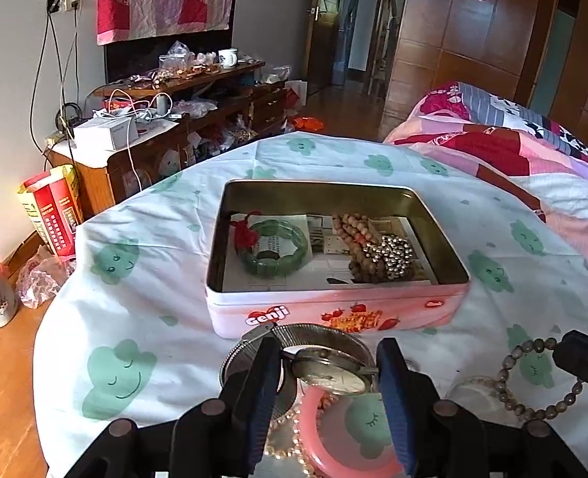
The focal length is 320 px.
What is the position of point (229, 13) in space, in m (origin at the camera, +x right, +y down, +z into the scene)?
(-0.410, -1.322, 1.508)

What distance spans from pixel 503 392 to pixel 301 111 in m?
2.833

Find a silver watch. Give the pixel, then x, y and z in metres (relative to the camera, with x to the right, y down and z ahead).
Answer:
(329, 374), at (0.013, 0.052, 0.114)

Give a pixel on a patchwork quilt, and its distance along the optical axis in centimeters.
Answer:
(584, 197), 52.7 centimeters

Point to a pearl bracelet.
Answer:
(288, 447)

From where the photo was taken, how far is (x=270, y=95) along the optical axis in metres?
1.820

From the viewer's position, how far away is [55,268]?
36.76 inches

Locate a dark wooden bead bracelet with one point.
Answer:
(501, 377)

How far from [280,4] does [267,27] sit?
0.904 ft

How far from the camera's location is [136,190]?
1101 millimetres

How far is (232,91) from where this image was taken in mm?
1618

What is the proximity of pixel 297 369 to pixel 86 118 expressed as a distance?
1504 millimetres

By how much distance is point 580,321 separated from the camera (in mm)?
229

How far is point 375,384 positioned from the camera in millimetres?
107

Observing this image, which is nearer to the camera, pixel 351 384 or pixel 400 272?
pixel 351 384

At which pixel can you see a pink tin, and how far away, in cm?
(340, 304), 20.6 cm

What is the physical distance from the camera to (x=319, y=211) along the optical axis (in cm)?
33.9

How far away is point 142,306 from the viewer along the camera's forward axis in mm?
220

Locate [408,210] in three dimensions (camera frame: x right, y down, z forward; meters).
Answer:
(0.125, -0.033, 0.336)

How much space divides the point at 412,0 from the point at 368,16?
2200mm

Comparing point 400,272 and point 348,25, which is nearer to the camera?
point 400,272

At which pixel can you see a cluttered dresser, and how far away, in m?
(178,114), 1.193 m

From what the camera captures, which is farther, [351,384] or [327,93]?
[327,93]
